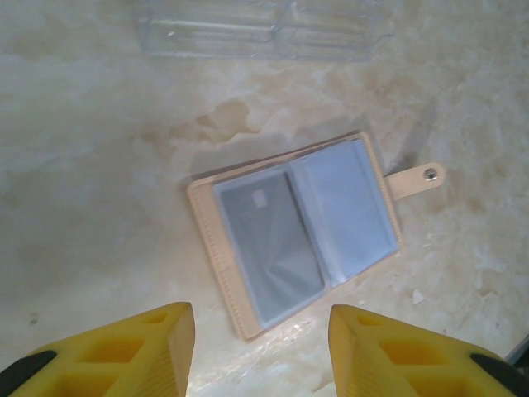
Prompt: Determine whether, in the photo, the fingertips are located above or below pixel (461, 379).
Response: Above.

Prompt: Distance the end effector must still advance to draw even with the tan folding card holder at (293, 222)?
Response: Approximately 12.7 cm.

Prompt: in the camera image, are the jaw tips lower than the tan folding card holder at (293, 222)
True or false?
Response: True.

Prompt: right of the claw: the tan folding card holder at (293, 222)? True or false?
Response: True.

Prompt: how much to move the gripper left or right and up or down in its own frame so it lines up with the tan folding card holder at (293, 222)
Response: 2.2 cm right / 4.0 cm down.

